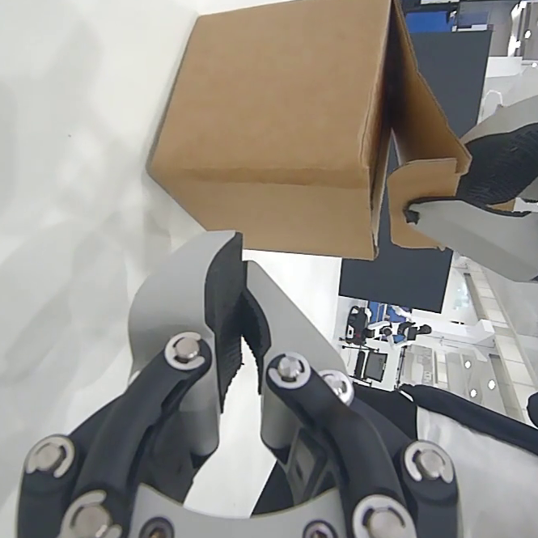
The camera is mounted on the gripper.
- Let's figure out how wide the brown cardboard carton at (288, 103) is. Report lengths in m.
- 0.110 meters wide.
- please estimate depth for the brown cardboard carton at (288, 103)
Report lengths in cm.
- I'd say 13.9 centimeters.
